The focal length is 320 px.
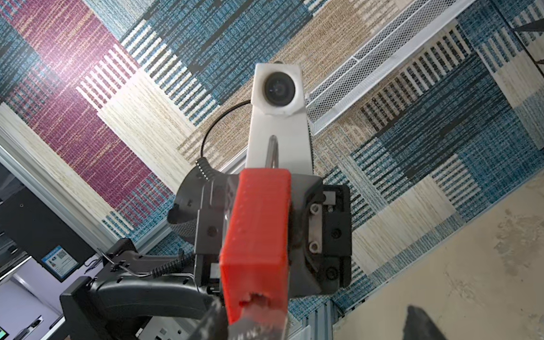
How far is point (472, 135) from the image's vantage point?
63.1 cm

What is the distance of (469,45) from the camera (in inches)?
22.77

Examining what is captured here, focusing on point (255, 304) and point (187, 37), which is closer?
point (255, 304)

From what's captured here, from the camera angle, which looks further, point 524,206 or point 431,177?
point 431,177

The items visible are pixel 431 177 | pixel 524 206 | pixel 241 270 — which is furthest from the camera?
pixel 431 177

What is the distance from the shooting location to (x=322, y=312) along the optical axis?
795 millimetres

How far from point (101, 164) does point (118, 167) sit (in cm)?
3.8

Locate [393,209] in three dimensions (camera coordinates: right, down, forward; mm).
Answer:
(280, 83, 710)

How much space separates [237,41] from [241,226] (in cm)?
59.0

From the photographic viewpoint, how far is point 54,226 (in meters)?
0.892

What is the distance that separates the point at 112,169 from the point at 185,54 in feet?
0.970

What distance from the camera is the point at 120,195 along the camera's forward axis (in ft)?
2.580

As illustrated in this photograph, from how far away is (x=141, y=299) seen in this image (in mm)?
390

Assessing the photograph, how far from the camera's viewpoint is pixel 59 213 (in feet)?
2.594

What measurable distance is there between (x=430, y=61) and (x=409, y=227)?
34.7 centimetres

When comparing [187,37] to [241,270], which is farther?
[187,37]

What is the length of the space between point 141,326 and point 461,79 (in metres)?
0.679

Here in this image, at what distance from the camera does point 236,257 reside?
4.06 inches

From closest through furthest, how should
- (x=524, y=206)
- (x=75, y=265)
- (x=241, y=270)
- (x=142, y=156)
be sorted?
(x=241, y=270) → (x=524, y=206) → (x=142, y=156) → (x=75, y=265)

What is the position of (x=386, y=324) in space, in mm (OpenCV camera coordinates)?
(221, 275, 611)

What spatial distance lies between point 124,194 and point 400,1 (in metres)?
0.701

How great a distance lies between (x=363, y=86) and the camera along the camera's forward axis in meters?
0.538

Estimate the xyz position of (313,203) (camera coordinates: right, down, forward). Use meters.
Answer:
(0.027, 0.019, 0.203)
